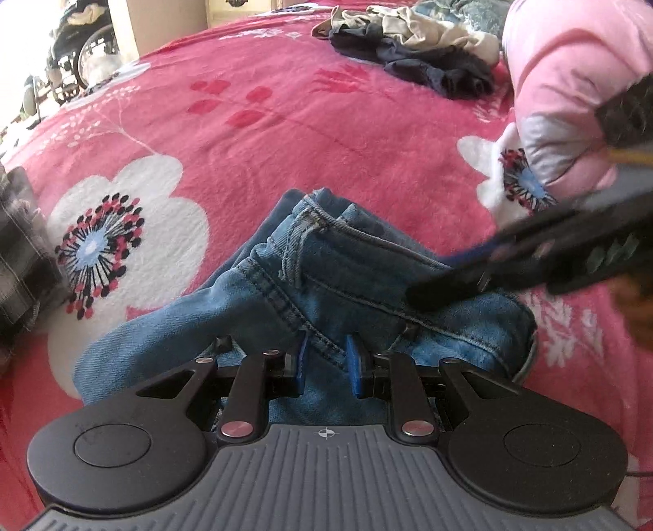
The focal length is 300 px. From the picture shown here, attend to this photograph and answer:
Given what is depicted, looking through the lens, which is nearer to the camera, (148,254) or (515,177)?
(148,254)

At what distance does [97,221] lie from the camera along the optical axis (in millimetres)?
242

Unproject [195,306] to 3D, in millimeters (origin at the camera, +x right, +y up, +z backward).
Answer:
(-68, -19, -144)

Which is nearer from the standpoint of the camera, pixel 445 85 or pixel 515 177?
pixel 515 177

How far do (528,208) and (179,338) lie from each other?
1.116ft

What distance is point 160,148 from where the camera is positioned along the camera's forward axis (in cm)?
30.2

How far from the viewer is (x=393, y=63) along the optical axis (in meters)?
0.41

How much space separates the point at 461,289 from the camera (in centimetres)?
13.1

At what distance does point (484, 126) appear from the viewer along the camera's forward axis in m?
0.36

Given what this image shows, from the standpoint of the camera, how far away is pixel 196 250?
22.7cm

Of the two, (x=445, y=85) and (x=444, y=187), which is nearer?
(x=444, y=187)

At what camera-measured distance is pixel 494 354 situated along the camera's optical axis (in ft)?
0.42

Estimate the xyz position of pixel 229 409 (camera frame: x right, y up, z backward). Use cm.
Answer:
(-2.5, -3.5, -6.8)

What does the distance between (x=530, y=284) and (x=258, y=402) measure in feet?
0.33

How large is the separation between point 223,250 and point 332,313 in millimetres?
124

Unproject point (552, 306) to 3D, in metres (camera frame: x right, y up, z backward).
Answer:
(0.195, -0.033, -0.212)

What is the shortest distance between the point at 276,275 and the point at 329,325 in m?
0.04

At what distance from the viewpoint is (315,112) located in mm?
340

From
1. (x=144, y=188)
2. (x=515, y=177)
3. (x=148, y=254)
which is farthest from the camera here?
(x=515, y=177)

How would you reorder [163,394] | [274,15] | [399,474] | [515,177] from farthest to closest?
[274,15], [515,177], [163,394], [399,474]

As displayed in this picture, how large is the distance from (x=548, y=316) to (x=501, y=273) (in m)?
0.16

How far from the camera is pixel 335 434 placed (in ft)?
0.19

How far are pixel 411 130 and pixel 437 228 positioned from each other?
156 mm
